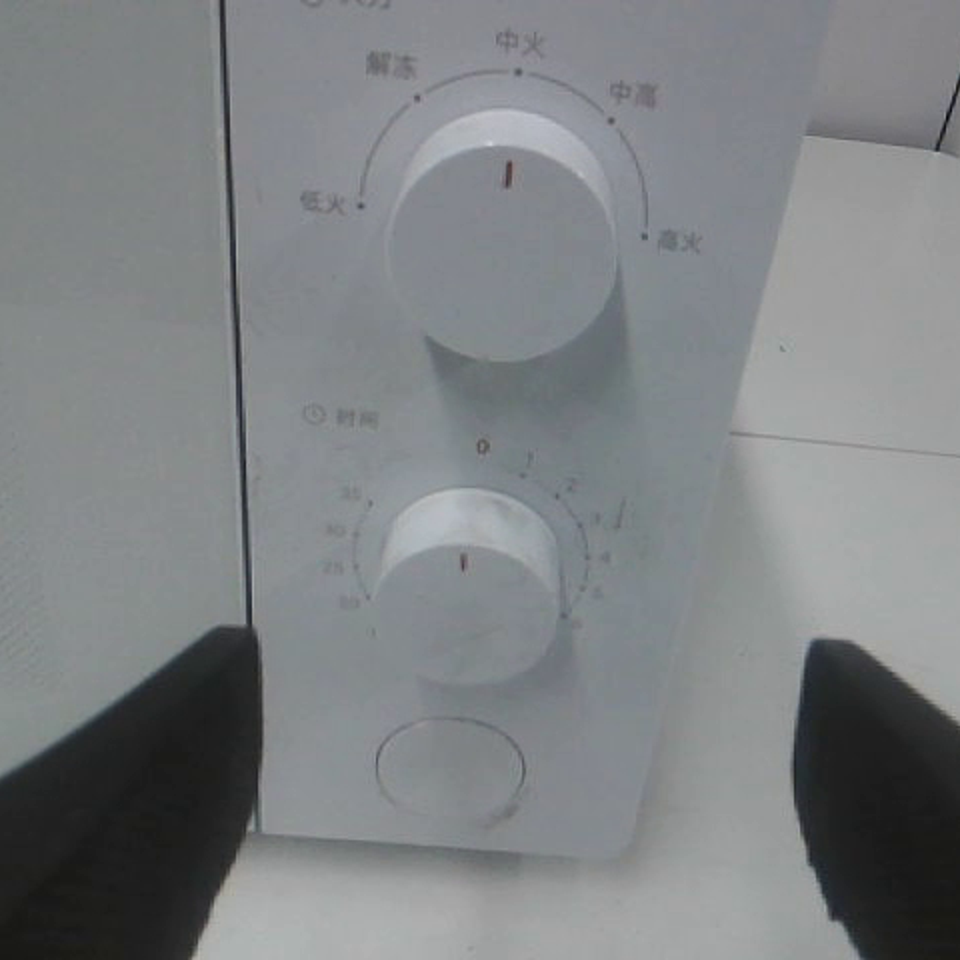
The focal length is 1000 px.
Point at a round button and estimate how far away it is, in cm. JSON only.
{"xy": [451, 765], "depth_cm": 24.1}
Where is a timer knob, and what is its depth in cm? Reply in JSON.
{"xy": [471, 581], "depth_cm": 19.1}
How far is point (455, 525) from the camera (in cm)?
19.2
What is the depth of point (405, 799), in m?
0.247
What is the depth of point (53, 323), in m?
0.181
